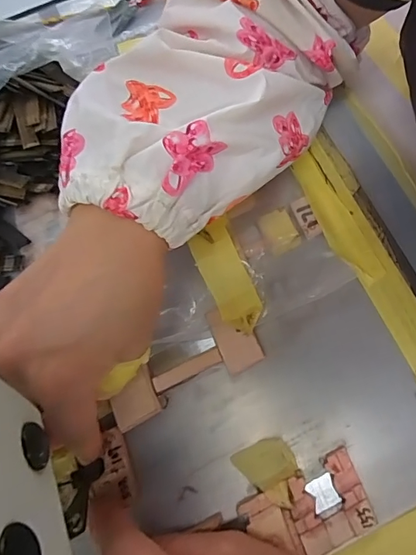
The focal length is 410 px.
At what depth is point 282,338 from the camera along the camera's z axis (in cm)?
24.2

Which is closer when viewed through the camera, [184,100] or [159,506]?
[184,100]

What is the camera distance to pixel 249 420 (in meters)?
0.234

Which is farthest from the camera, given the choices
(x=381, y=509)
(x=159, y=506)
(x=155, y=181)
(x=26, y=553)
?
(x=159, y=506)

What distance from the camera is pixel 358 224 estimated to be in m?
0.246

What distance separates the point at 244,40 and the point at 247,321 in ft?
0.486

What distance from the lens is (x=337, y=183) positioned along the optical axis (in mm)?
256

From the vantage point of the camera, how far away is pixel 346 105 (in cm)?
27.2

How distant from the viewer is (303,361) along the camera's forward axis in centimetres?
23.6

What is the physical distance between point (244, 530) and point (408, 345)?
123 millimetres

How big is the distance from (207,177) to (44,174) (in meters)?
0.140

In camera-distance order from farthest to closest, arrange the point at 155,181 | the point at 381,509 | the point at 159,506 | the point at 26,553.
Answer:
1. the point at 159,506
2. the point at 381,509
3. the point at 155,181
4. the point at 26,553

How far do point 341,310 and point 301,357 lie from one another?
0.037 m

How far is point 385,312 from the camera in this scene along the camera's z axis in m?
0.231

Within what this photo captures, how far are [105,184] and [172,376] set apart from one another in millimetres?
113

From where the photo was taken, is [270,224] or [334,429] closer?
[334,429]

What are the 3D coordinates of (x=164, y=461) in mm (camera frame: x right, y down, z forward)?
(-17, 91, 239)

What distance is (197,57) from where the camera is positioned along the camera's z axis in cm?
19.2

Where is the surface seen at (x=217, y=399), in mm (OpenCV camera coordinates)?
(10, 63, 241)

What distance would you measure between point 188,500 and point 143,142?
0.588 feet

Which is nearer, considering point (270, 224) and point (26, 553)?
point (26, 553)

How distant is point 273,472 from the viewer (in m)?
0.223

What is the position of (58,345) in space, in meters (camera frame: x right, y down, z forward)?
(-0.055, 0.023, 0.183)
